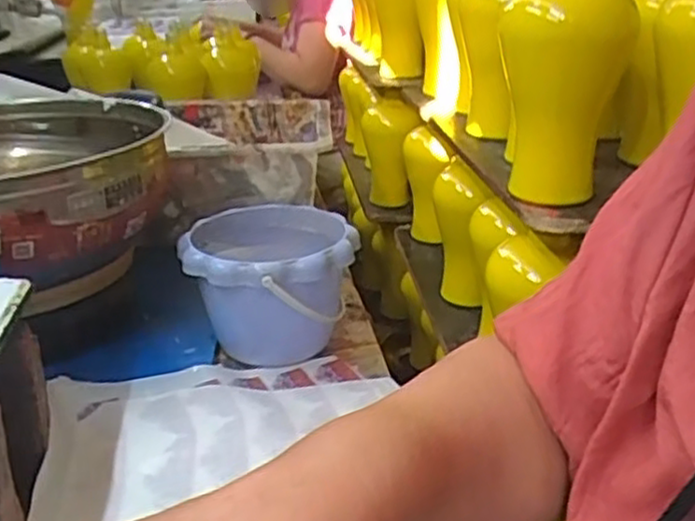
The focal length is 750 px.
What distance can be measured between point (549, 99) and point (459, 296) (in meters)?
0.40

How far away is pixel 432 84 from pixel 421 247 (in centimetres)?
25.4

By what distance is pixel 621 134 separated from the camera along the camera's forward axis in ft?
2.38

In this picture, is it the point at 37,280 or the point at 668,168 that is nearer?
the point at 668,168

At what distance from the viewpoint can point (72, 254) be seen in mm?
613

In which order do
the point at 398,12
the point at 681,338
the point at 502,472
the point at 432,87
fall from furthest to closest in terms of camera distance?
the point at 398,12 → the point at 432,87 → the point at 502,472 → the point at 681,338

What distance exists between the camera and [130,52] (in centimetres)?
176.7

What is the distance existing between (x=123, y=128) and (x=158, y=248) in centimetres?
17.4

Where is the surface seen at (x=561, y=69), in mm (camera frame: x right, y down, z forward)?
(160, -143, 560)

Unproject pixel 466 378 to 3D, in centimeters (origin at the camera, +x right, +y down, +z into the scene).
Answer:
(5.4, 5.4, 34.1)

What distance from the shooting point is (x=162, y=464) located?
0.55 metres

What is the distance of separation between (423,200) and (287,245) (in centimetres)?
45.1

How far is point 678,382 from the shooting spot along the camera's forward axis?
26.6 centimetres

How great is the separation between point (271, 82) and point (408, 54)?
37.35 inches

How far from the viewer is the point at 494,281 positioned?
2.243ft

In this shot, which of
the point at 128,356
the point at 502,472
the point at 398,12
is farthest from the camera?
the point at 398,12

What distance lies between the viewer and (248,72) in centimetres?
165.8

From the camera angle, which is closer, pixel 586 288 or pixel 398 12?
pixel 586 288

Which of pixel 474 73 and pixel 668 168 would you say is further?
pixel 474 73

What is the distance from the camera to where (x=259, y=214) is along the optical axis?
2.439 ft

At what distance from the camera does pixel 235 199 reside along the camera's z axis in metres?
0.92

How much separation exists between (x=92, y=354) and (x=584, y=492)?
0.49m

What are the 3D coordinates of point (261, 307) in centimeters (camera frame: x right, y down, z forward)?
(-7.4, 4.0, 64.2)
